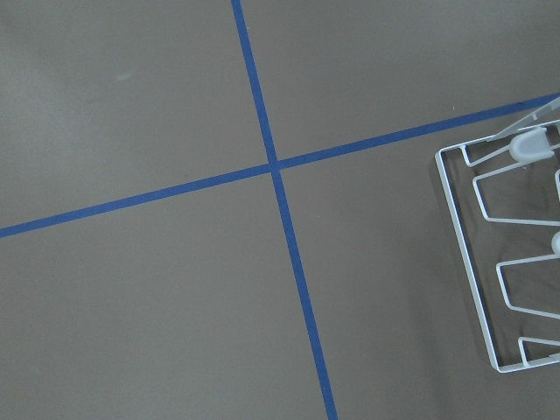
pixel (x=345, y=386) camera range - 41.8 centimetres.
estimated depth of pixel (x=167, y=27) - 46.3 centimetres.
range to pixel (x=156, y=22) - 46.5 centimetres.
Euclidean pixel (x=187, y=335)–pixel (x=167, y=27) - 34.5 centimetres.
